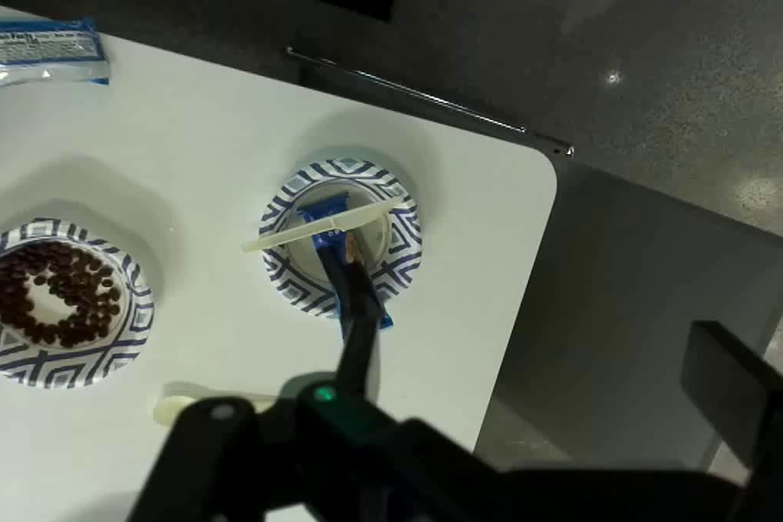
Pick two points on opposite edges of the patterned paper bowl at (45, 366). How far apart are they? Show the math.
True span: about 14.2 cm
Opposite edges: (11, 230), (88, 384)
Apparent span = sqrt((88 - 11)^2 + (384 - 230)^2) = 172 px
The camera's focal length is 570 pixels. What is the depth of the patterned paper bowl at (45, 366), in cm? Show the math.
Distance = focal length * true span / apparent span = 570 * 14.2 / 172 = 47.1 cm
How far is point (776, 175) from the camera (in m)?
1.497
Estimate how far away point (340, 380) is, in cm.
12.3
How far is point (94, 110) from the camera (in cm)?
45.7
